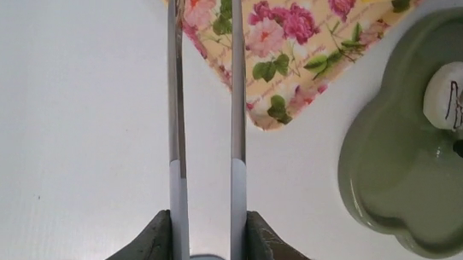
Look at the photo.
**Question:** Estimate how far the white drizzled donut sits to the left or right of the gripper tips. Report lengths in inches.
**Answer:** right by 9.5 inches

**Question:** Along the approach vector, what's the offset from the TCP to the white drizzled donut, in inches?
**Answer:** ~8.2 inches

